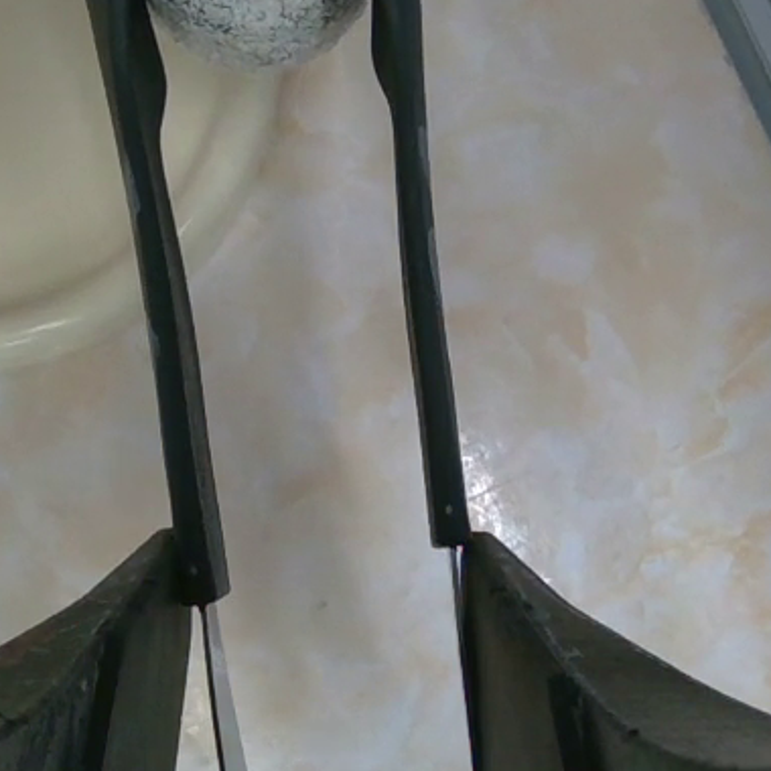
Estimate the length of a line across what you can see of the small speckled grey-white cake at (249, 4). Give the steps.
True size ≈ 3.4 cm
Edge pixels: (149, 4), (364, 4)
Size in the image = 364 - 149 = 215 px
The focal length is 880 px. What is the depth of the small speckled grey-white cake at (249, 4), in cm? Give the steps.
Distance from the camera = focal length * true size / size in the image = 880 * 3.4 / 215 = 13.9 cm
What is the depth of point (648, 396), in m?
0.238
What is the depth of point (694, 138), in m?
0.240
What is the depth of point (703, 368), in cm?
23.9
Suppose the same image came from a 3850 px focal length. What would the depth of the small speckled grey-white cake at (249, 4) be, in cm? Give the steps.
Distance from the camera = focal length * true size / size in the image = 3850 * 3.4 / 215 = 60.9 cm
